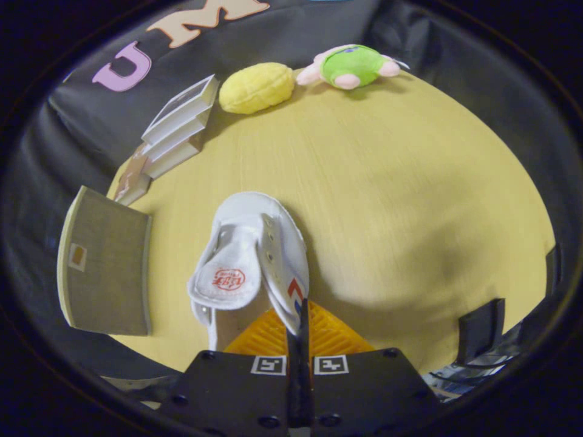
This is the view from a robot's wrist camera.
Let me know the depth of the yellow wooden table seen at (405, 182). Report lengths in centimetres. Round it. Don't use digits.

Twenty centimetres

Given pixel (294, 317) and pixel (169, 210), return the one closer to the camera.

Pixel (294, 317)

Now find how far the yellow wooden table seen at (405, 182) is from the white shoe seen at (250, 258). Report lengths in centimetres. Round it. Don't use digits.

Nineteen centimetres

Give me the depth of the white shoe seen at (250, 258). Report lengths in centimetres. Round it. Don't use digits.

Thirteen centimetres

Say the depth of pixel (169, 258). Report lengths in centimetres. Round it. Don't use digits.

Twenty-eight centimetres

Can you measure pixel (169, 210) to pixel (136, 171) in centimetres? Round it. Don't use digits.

Twenty-four centimetres

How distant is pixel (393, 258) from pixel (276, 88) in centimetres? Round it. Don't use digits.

Thirty-seven centimetres

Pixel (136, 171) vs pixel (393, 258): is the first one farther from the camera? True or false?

True

